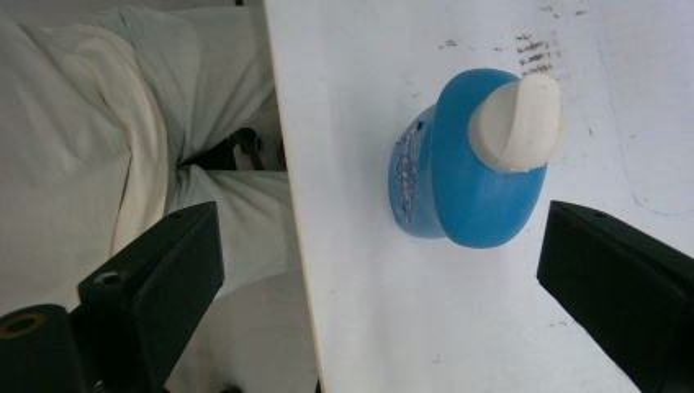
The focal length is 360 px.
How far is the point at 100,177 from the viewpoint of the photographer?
37.5 centimetres

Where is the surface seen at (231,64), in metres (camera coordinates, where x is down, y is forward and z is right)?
(-0.171, 0.464, -0.150)

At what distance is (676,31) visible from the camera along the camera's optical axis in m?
0.333

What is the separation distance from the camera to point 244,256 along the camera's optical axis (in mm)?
446

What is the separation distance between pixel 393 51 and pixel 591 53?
18.6 cm

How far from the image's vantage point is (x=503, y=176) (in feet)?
0.481

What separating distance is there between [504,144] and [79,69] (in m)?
0.457

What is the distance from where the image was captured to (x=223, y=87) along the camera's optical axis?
0.471 m

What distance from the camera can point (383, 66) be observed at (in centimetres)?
33.1

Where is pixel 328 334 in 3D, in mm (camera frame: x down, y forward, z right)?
(124, 317, -16)

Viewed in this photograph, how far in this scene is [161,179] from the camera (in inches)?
17.04

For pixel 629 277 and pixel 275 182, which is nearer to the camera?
pixel 629 277

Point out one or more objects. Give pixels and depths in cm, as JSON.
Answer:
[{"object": "bottle", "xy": [467, 164], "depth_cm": 14.9}]

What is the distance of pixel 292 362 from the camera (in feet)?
3.240

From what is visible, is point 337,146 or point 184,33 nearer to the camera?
point 337,146

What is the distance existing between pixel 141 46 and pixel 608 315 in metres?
0.526

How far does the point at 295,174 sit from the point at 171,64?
0.255 meters

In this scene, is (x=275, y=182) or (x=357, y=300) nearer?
(x=357, y=300)
